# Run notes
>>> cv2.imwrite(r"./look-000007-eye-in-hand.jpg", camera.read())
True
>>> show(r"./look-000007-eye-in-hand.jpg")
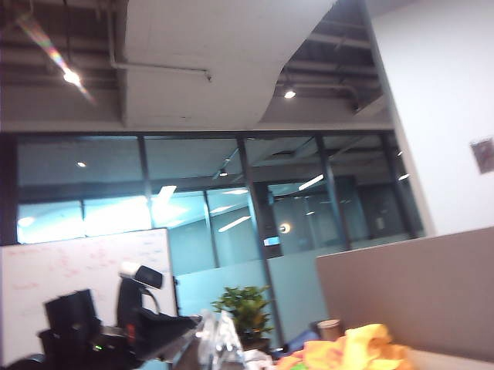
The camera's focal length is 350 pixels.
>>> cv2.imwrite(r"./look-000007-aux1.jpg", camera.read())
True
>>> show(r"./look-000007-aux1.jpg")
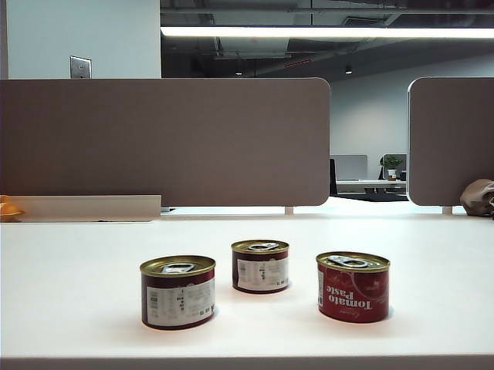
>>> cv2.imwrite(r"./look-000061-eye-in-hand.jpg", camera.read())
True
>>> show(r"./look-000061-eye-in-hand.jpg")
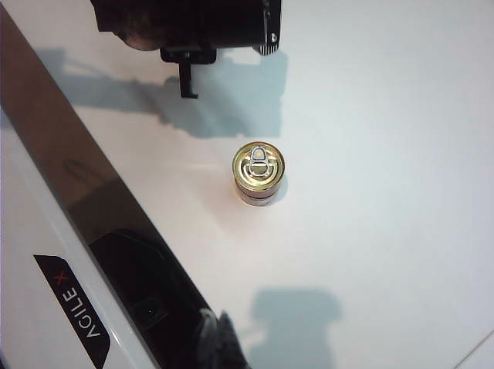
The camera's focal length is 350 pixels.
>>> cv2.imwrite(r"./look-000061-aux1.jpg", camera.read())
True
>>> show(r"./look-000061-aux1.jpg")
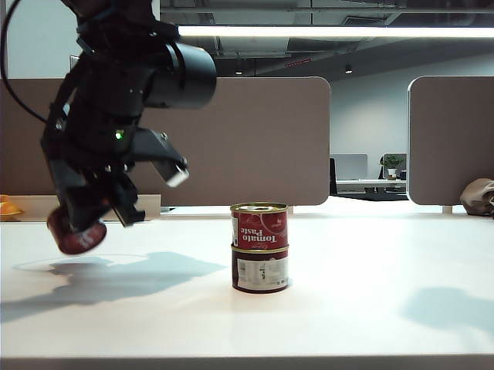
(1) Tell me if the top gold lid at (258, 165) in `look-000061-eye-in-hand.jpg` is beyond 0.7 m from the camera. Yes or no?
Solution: No.
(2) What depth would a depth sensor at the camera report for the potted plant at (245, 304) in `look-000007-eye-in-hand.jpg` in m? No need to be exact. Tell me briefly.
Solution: Looks like 1.1 m.
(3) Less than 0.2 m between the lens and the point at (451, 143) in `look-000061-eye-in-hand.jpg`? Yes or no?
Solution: No.
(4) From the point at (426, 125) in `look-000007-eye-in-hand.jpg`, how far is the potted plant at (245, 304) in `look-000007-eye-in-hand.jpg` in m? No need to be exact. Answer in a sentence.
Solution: I'd say 2.2 m.
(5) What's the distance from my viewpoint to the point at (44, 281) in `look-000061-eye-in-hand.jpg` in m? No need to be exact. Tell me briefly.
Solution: Looks like 0.4 m.
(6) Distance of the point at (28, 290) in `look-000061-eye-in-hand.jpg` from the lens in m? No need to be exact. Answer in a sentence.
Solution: The point at (28, 290) in `look-000061-eye-in-hand.jpg` sits about 0.4 m away.
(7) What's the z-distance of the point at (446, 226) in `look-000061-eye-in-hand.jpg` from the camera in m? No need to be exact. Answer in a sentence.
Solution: It's about 0.4 m away.
